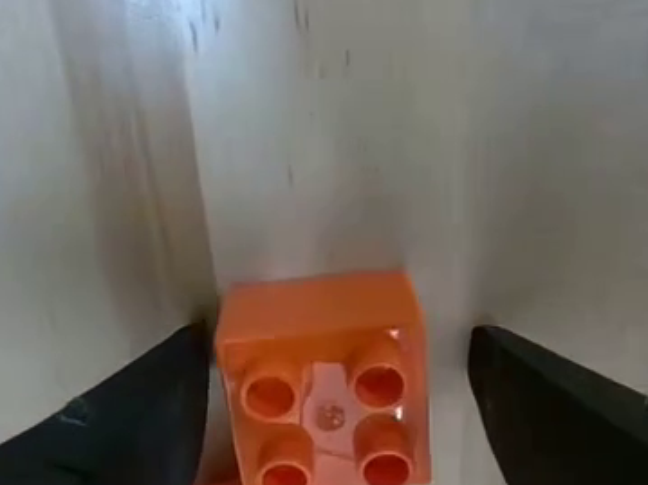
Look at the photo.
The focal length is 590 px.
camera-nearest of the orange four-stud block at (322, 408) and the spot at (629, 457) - The spot at (629, 457).
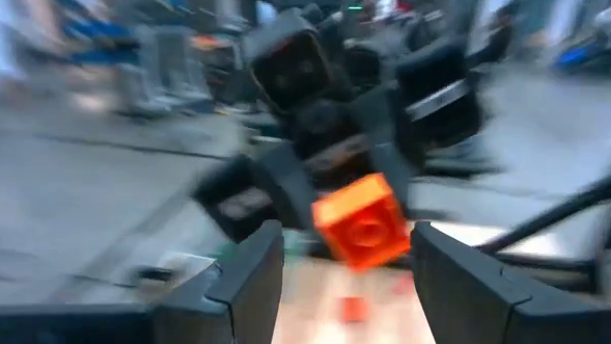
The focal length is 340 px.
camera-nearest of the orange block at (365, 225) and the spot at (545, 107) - The orange block at (365, 225).
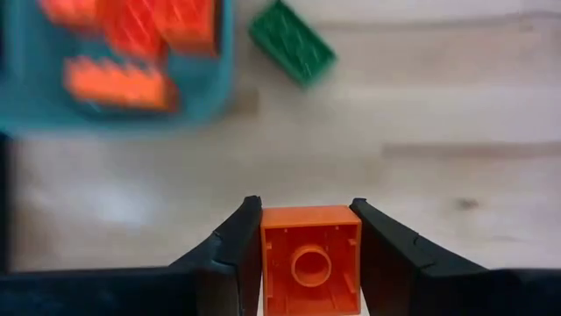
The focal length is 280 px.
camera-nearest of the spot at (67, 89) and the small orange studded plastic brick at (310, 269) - The small orange studded plastic brick at (310, 269).
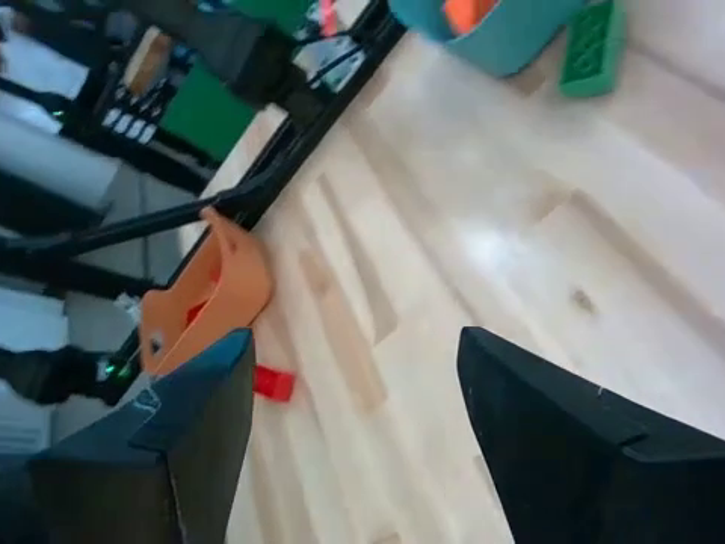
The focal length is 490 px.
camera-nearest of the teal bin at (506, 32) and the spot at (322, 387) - The teal bin at (506, 32).
